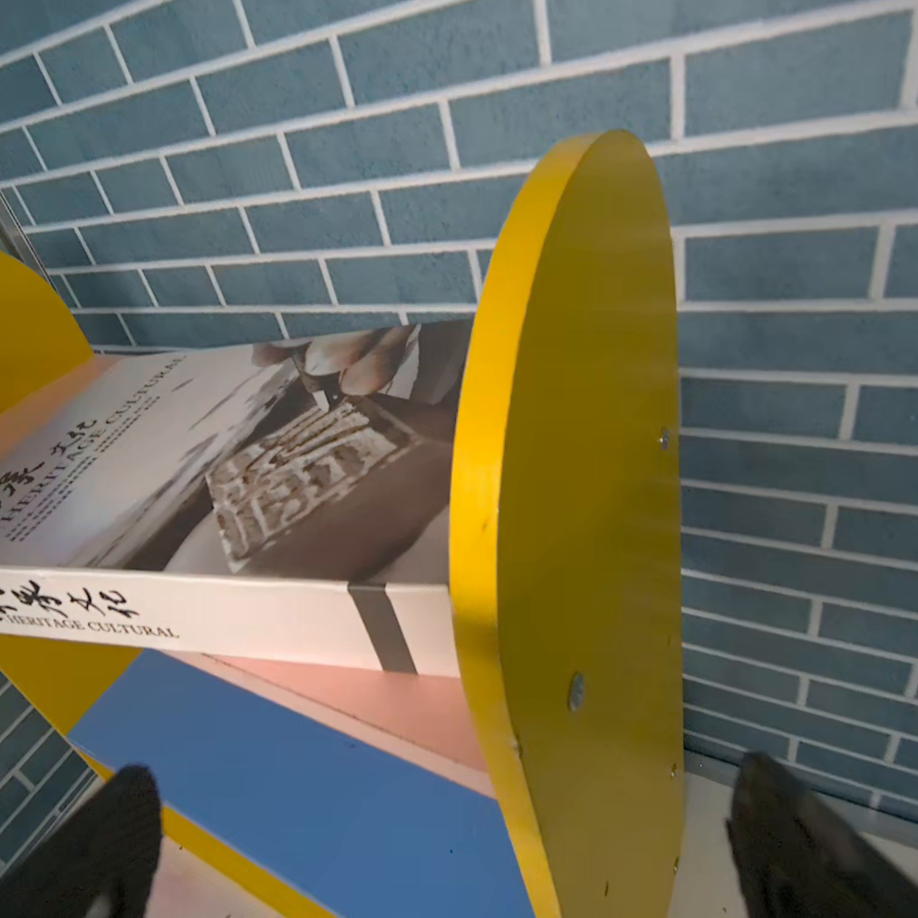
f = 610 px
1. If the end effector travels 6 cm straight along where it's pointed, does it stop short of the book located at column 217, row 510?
yep
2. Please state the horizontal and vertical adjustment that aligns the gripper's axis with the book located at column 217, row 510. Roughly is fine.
left 8 cm; down 4 cm
